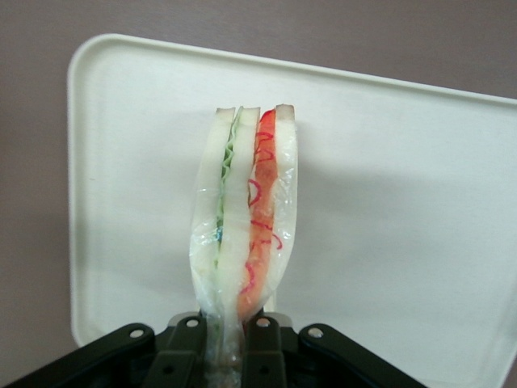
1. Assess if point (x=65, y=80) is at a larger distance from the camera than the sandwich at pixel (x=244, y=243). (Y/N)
Y
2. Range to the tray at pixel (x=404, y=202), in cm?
24.2 cm
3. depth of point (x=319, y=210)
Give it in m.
0.245 m
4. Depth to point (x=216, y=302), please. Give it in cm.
12.7 cm
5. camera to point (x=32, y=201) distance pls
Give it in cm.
24.9 cm
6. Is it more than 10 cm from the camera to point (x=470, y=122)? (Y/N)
Y
